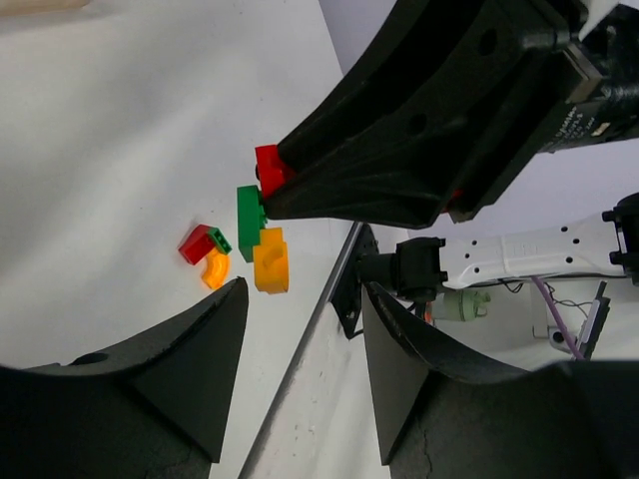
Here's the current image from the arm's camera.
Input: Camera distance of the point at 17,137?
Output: 22.0cm.
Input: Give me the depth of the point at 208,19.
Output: 37.7cm.
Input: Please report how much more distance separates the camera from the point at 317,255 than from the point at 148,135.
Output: 22.3cm.
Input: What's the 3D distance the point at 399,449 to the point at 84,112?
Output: 27.6cm.
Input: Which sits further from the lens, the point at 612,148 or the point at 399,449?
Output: The point at 612,148.
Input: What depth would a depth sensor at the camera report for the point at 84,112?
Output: 25.6cm.
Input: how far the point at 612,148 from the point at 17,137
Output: 79.1cm.
